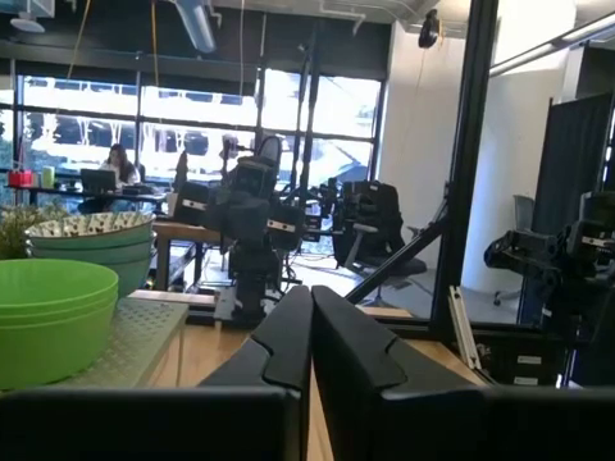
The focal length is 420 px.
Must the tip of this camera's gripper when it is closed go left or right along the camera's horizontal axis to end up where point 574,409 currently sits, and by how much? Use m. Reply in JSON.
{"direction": "right", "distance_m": 0.022}

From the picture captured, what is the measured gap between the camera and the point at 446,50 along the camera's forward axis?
162.85 inches

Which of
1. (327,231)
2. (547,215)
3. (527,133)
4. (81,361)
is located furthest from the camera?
(527,133)

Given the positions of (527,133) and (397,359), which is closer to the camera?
(397,359)

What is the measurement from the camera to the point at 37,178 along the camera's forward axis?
3943 mm

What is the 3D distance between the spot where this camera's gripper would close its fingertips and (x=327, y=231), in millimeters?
3159

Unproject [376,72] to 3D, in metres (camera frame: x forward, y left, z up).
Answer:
(4.218, -0.675, 1.580)

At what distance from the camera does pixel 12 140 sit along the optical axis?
3896 millimetres

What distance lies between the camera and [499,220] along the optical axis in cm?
384.1

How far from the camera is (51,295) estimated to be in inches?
12.17

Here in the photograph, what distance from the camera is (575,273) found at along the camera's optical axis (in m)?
0.80

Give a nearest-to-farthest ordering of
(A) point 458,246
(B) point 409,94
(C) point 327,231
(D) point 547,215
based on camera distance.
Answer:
1. (A) point 458,246
2. (D) point 547,215
3. (C) point 327,231
4. (B) point 409,94

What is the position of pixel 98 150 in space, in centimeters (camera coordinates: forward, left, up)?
(400.3, 210.3, 80.4)

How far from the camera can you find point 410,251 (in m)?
0.80

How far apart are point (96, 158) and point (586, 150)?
13.213ft

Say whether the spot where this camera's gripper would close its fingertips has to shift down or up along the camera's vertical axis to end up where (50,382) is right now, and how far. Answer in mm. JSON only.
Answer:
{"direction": "down", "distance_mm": 75}

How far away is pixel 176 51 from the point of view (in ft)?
13.10

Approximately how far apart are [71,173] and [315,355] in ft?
15.12

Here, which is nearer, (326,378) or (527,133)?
(326,378)

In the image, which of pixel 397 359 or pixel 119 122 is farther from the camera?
pixel 119 122

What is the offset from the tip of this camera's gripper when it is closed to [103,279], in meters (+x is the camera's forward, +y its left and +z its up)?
(0.198, 0.159, -0.018)

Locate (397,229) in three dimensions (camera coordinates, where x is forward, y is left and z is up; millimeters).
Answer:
(3388, -713, 4)

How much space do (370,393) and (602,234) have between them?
89.9 centimetres

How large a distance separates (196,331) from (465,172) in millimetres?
557

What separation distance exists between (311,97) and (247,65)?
0.71 m

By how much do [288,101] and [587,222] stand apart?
364.1cm

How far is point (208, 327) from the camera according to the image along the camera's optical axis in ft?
2.43
